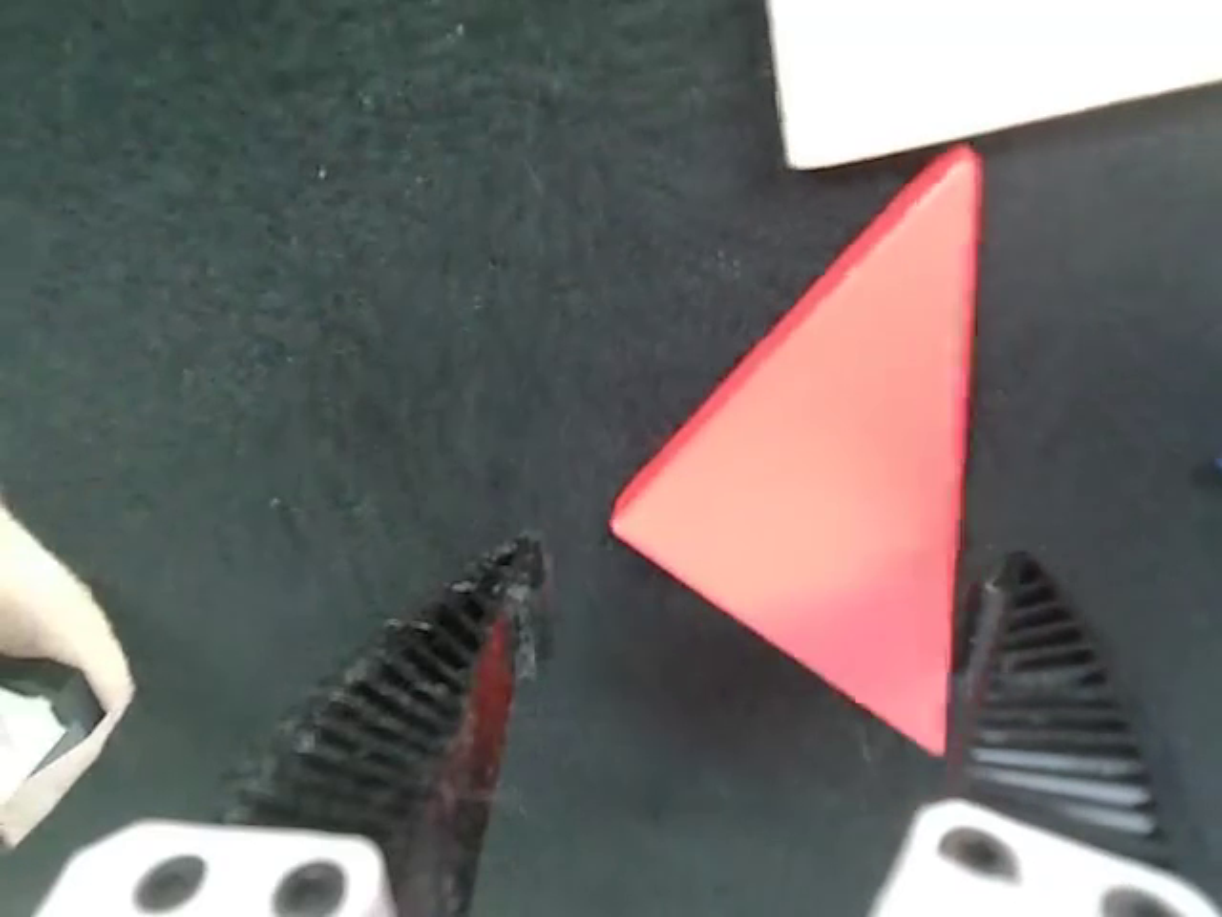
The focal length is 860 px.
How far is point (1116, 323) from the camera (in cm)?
11.9
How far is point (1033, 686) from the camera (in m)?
0.094
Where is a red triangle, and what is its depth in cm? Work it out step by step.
Location: (804, 501)
Edges: (681, 430), (963, 450)
Size in the image = √((963 − 681)² + (450 − 430)²) = 283 px
True size ≈ 4.1 cm
Depth = focal length × true size / size in the image = 860 × 4.1 / 283 = 12.5 cm
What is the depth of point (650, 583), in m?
0.147
